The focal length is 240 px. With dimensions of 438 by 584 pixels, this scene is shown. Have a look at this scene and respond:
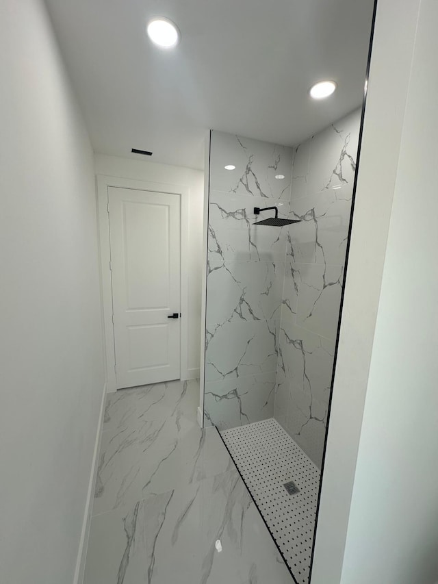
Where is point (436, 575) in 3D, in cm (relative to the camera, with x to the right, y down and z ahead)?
(97, 126, 105)

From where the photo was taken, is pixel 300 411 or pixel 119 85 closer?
pixel 119 85

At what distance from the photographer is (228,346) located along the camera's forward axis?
2.09m

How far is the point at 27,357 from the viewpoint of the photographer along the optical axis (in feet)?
2.14

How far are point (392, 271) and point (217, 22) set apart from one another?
1.19m

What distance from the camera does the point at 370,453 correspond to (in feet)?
2.36

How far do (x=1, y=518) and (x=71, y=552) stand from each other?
32.9 inches

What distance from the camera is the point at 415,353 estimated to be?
0.72 meters

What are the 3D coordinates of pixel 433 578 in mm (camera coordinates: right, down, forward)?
(945, 1260, 1039)

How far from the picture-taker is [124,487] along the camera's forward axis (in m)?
1.60

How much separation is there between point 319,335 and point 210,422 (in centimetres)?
126

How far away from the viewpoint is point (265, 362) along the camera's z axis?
226 centimetres

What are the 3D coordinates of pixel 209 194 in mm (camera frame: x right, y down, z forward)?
(-73, -770, 1856)

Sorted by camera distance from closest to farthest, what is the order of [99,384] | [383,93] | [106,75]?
1. [383,93]
2. [106,75]
3. [99,384]

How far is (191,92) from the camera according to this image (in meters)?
1.38

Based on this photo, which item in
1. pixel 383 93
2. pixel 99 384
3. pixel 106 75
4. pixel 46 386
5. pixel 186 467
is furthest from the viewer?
pixel 99 384

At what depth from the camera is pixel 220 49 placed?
1085 mm

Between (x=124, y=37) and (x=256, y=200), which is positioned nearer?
(x=124, y=37)

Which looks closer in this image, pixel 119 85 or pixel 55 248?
pixel 55 248

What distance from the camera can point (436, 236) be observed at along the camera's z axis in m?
0.68

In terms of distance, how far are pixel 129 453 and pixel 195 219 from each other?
7.59 feet

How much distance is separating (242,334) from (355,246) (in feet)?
5.06

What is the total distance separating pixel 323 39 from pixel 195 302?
92.0 inches
